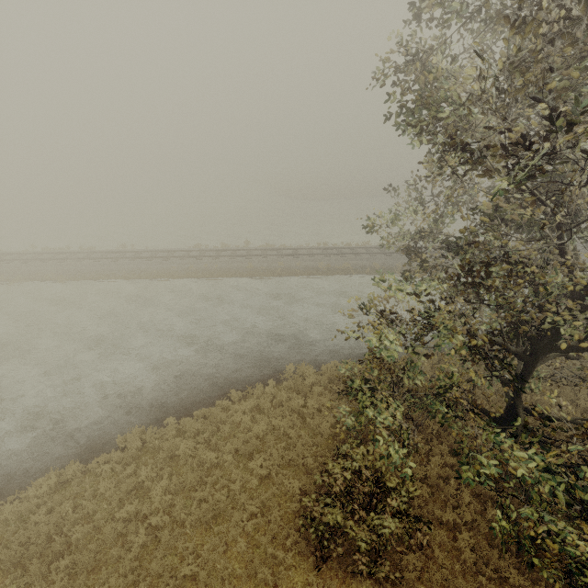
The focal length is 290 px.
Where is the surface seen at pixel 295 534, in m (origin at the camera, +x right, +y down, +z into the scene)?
(0.04, 6.77, 8.28)

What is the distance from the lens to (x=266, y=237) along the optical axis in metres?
34.3

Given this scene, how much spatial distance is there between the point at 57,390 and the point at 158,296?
914 centimetres

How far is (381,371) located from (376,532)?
376 centimetres

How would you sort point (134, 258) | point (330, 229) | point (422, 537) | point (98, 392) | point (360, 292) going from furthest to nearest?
point (330, 229)
point (134, 258)
point (360, 292)
point (98, 392)
point (422, 537)

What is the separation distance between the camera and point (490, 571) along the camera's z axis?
7570 mm

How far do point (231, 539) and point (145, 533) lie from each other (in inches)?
95.8

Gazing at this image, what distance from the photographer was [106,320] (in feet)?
61.5

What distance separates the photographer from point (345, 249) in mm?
28484

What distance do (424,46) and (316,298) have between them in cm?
1590

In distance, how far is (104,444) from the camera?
36.2ft

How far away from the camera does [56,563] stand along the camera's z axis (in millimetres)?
7902

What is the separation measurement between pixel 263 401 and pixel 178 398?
385cm

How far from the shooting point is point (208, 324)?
1827 cm

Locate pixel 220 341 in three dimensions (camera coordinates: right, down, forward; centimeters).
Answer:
(-417, 270, 1677)

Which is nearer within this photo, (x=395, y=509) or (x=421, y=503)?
(x=395, y=509)

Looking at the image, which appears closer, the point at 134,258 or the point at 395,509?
the point at 395,509

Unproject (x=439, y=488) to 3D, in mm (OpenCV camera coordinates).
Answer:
(4806, 6413, 9703)

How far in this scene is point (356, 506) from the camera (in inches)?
265

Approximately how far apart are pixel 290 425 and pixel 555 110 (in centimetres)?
1135

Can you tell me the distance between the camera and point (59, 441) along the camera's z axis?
36.6 feet

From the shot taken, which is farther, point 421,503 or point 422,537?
point 421,503

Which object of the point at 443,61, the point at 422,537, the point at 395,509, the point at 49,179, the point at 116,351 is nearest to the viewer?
the point at 443,61
